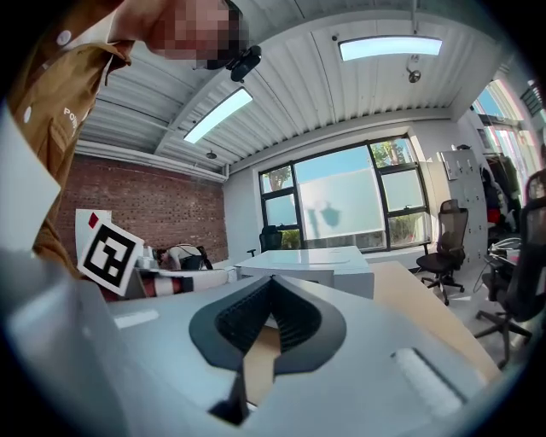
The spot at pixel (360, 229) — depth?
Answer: 2258mm
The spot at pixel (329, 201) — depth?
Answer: 2558mm
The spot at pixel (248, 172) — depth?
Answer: 3156mm
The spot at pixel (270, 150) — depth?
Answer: 2779mm
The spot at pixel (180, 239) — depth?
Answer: 2408mm
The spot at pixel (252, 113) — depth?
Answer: 1785mm
